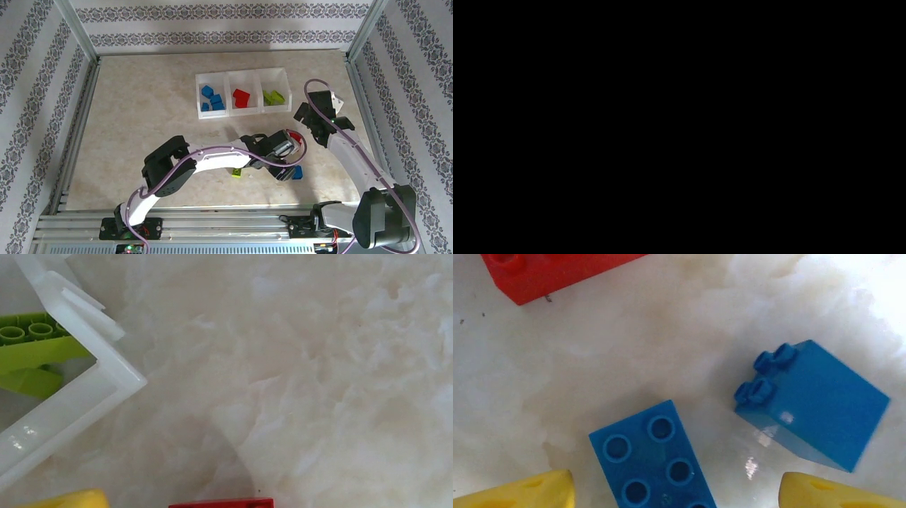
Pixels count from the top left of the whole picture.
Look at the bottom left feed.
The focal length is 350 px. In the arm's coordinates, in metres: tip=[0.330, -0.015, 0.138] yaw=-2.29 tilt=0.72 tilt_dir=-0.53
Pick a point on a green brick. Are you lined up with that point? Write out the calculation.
Green brick: at (30, 340)
Spot straight below the gripper: (315, 483)
Gap right in the image ≈ -0.175 m
Gap up in the image ≈ 0.090 m
Image right, in the arm's axes = (cos(yaw), sin(yaw)) = (cos(-2.29), sin(-2.29)) = (-0.659, -0.752)
Image up, in the arm's axes = (-sin(yaw), cos(yaw)) = (0.752, -0.659)
Move = gap right × image right + gap up × image up = -0.175 × (-0.659, -0.752) + 0.090 × (0.752, -0.659) = (0.183, 0.072) m
Goal = tip + move = (0.330, -0.015) + (0.183, 0.072) = (0.513, 0.057) m
Length of the move = √(0.183² + 0.072²) = 0.197 m
Lined up (within 0.02 m)? 0.197 ≥ 0.02, so no
